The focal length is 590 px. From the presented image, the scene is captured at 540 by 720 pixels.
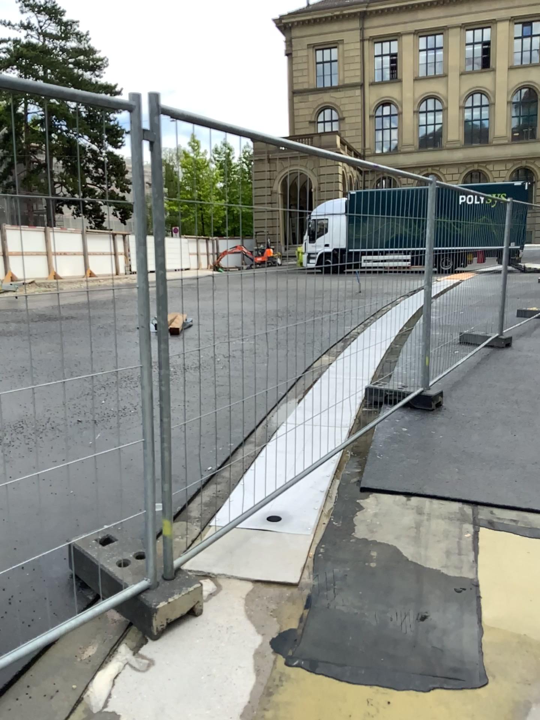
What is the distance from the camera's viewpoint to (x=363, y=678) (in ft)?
6.73

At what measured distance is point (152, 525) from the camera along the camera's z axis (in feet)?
7.86

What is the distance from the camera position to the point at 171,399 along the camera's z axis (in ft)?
7.70

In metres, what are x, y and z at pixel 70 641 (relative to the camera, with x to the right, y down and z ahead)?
(-0.76, 1.07, 2.26)

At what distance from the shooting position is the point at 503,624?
2354 mm

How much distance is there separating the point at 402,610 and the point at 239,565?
0.77m

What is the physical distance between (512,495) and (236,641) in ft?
6.44

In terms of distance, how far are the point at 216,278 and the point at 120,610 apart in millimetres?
1384

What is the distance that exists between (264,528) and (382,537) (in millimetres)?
609

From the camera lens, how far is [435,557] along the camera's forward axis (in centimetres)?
283

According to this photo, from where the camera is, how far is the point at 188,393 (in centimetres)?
249

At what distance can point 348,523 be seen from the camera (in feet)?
10.6

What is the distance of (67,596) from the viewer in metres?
2.13

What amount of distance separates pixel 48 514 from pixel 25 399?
39cm

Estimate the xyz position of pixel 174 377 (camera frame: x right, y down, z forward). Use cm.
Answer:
(-38, 8, 236)

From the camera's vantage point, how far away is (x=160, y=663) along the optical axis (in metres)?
2.16

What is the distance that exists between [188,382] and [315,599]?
107 cm

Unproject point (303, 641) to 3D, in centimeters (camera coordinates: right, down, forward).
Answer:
(12, 108, 227)
